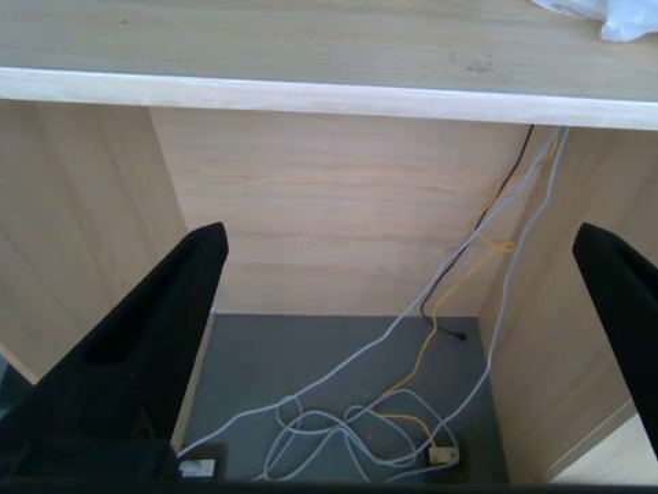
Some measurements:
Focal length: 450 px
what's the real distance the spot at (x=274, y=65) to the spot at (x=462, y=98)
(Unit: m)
0.11
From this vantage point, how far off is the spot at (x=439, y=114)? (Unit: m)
0.24
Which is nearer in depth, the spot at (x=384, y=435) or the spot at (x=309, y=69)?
spot at (x=309, y=69)
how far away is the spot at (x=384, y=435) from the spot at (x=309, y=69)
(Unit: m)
0.99
